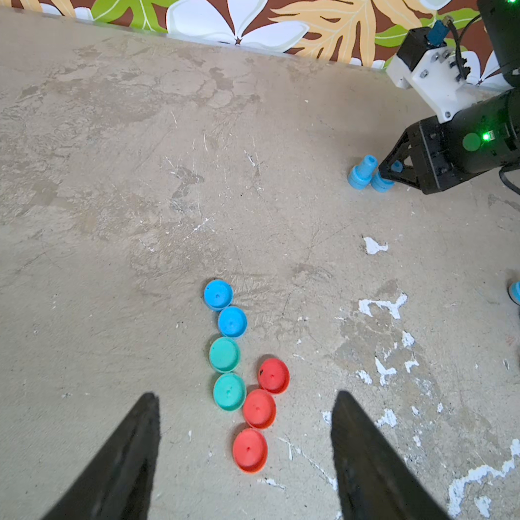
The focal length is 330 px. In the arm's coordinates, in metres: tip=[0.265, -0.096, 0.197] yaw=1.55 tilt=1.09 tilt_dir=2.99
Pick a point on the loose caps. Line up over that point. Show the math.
Loose caps: pixel (225, 352)
Going straight down, the gripper lands at: (190, 446)
Gap right in the image ≈ 0.023 m
Gap up in the image ≈ 0.062 m
Image right, in the arm's axes = (cos(yaw), sin(yaw)) = (cos(1.55), sin(1.55)) = (0.021, 1.000)
Image up, in the arm's axes = (-sin(yaw), cos(yaw)) = (-1.000, 0.021)
Move = gap right × image right + gap up × image up = 0.023 × (0.021, 1.000) + 0.062 × (-1.000, 0.021) = (-0.062, 0.024) m
Goal = tip + move = (0.265, -0.096) + (-0.062, 0.024) = (0.203, -0.072) m
Length of the move = √((-0.062)² + 0.024²) = 0.066 m
Lined up already (within 0.02 m)? 0.066 ≥ 0.02, so no
